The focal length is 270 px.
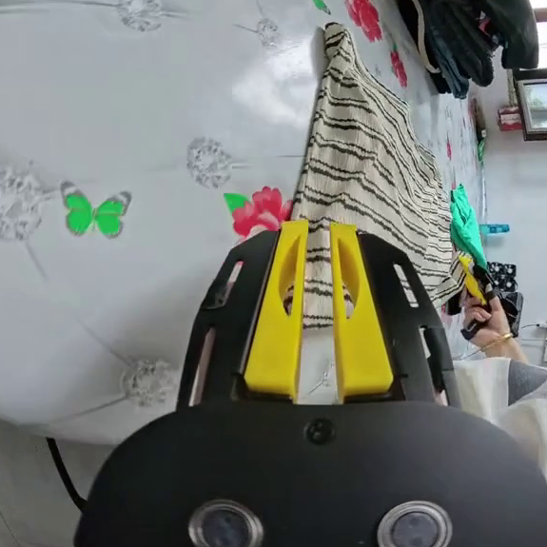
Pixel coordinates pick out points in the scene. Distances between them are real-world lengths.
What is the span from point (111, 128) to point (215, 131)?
0.074 meters

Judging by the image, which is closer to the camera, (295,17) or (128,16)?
(128,16)

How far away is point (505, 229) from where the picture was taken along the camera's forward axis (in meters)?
1.486

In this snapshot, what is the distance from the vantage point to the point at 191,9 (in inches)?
5.21

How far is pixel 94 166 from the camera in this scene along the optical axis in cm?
12.5

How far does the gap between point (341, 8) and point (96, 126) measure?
366 mm

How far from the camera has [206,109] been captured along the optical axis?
16.5cm

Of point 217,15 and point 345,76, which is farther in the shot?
point 345,76

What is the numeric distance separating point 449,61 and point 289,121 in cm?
70.1

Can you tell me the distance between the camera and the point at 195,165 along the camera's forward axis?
0.552 feet

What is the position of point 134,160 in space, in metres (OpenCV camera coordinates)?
(-0.085, -0.062, 0.141)

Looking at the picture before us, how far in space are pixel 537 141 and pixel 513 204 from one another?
622mm

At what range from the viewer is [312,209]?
0.815 ft

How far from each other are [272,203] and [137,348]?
0.487ft

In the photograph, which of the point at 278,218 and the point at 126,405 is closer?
the point at 126,405

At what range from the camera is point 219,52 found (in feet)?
0.521

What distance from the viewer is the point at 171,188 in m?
0.160

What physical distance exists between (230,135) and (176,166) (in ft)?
0.167

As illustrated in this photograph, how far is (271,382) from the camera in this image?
2.69 inches

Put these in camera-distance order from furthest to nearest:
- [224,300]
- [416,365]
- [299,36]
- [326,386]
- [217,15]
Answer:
1. [326,386]
2. [299,36]
3. [217,15]
4. [224,300]
5. [416,365]

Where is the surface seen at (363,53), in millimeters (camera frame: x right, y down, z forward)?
(123, -323, 293)

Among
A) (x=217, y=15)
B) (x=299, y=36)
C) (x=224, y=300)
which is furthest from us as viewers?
(x=299, y=36)

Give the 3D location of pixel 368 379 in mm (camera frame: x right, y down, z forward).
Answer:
(23, 28, 65)
